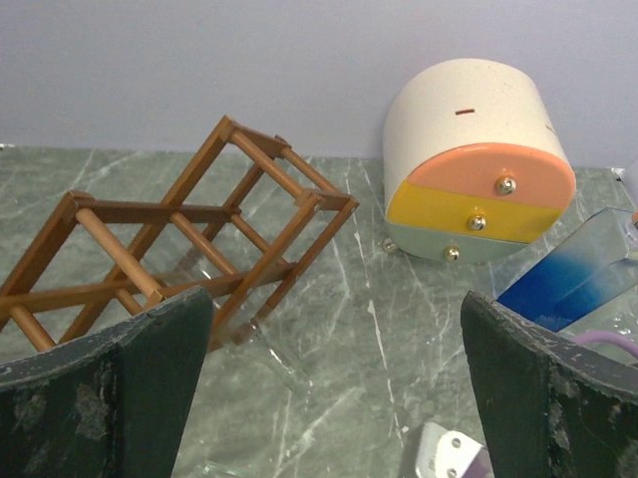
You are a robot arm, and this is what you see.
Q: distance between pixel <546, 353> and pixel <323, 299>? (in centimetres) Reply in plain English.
The segment joining pixel <546, 353> and pixel <323, 299> has a length of 52.1 cm.
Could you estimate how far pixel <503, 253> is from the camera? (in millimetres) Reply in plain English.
Seen from the camera, pixel <503, 253> lies at a depth of 612 mm.
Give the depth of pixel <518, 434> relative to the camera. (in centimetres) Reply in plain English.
Pixel <518, 434> lies at roughly 9.4 cm from the camera.
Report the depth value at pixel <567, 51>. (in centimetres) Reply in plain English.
Measured from the camera, pixel <567, 51> is 62.3 cm away.
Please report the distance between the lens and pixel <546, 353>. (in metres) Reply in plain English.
Along the camera's viewing axis, pixel <546, 353> is 0.084 m out.
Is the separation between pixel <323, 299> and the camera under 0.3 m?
No.
